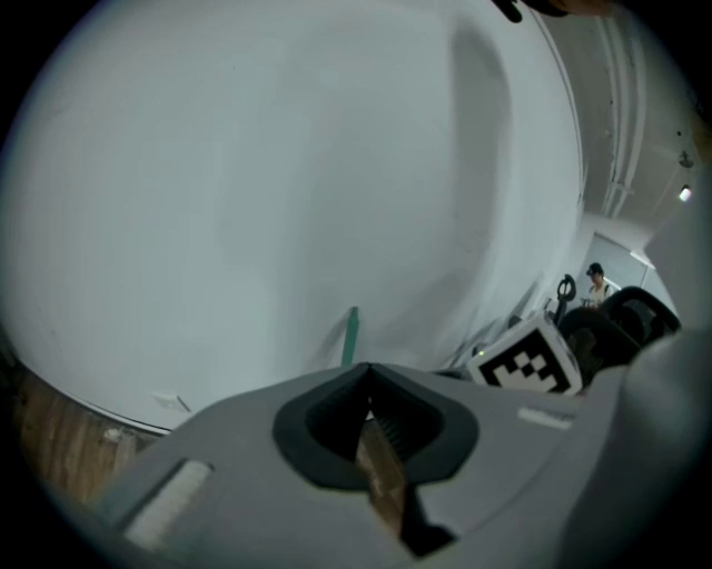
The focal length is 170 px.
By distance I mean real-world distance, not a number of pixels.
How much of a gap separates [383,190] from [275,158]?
13.6 cm

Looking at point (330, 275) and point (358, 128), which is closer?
point (358, 128)

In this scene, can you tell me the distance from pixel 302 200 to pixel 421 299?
0.934 feet

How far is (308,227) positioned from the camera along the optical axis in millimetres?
193

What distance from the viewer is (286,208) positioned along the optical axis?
17.3cm

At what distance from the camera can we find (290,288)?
221mm

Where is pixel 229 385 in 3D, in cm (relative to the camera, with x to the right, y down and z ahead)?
(-26.8, 20.9, 25.7)

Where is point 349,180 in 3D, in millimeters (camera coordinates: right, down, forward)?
(-15, -123, 184)

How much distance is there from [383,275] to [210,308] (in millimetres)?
263

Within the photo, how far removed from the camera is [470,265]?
0.361 metres

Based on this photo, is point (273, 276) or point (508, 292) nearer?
point (273, 276)

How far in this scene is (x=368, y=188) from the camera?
197 millimetres

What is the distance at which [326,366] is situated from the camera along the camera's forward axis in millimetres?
325

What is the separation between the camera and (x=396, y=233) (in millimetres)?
244

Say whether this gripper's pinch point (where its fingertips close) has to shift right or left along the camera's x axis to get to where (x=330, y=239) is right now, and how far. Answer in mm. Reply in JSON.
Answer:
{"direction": "left", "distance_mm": 48}

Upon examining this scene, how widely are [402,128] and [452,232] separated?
0.199m

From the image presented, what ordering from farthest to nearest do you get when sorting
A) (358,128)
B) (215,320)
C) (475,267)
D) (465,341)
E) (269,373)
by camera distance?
(465,341) > (475,267) > (269,373) > (215,320) > (358,128)

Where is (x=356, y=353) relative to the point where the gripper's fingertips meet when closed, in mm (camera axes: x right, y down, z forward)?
(-20, 99, 232)

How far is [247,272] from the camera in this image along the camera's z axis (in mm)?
187

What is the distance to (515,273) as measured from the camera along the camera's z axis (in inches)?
21.63

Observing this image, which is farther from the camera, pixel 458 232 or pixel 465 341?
pixel 465 341

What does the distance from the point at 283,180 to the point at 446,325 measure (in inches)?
19.59

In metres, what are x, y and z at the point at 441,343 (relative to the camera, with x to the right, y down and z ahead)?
(0.254, 0.198, 0.493)

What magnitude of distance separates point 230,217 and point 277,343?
8.05 inches

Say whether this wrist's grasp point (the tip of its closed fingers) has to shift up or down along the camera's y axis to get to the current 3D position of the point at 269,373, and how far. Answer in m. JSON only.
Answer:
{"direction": "down", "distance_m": 0.126}

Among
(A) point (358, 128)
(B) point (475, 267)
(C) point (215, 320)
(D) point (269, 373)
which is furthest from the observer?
(B) point (475, 267)

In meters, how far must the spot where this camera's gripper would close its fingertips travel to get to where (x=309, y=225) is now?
0.164
